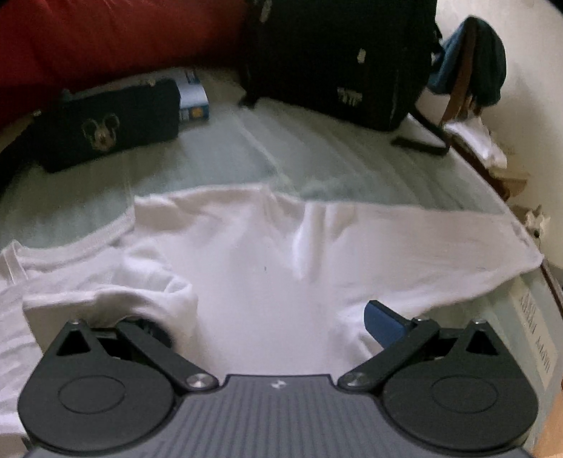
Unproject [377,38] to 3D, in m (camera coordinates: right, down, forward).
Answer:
(0.151, -0.301, 0.321)

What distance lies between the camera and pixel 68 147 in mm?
236

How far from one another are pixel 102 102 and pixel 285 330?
307 mm

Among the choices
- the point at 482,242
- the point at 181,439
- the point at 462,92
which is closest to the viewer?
the point at 181,439

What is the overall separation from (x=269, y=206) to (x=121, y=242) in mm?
132

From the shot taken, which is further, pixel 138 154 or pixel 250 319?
pixel 138 154

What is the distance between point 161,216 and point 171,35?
1.316 ft

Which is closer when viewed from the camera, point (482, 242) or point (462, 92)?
point (482, 242)

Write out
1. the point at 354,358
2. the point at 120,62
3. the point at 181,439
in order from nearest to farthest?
the point at 181,439 → the point at 354,358 → the point at 120,62

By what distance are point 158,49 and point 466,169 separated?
2.057 ft

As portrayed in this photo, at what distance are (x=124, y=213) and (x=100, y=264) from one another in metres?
0.06

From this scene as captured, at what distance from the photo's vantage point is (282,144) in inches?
12.79

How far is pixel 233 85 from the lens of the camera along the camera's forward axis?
42.9cm

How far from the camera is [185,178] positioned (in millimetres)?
261

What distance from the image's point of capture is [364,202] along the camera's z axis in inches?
11.04

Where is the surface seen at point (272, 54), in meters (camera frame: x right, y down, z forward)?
(-0.014, -0.287, 0.369)

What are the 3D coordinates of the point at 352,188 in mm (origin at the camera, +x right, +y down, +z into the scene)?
(80, -46, 294)

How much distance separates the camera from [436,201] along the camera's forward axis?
0.32 meters

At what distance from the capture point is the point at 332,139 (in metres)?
0.36

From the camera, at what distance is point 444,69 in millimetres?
731

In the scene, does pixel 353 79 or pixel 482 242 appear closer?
pixel 482 242

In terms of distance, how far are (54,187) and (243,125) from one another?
261 mm

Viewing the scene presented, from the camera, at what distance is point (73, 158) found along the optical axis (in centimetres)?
24.7
